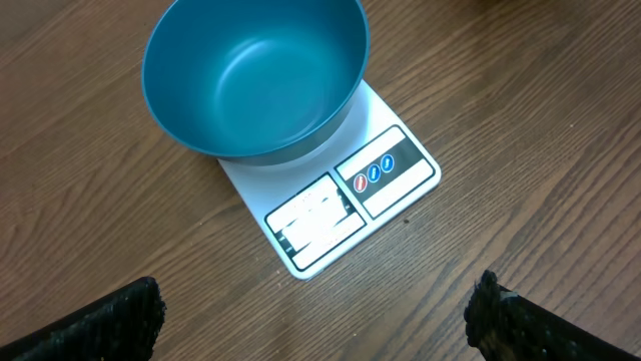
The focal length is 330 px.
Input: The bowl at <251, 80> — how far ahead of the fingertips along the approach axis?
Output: 237 millimeters.
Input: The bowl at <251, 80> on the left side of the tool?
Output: Yes.
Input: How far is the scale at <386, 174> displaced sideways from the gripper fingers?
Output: Right: 55 millimeters.
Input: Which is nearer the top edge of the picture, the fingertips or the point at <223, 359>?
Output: The fingertips.
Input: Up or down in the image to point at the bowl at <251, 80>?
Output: Up.
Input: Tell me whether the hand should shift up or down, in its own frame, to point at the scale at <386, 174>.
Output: Down.
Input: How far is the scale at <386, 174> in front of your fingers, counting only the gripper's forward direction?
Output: 179 millimeters.
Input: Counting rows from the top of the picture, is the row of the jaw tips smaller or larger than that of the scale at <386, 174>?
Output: Larger.
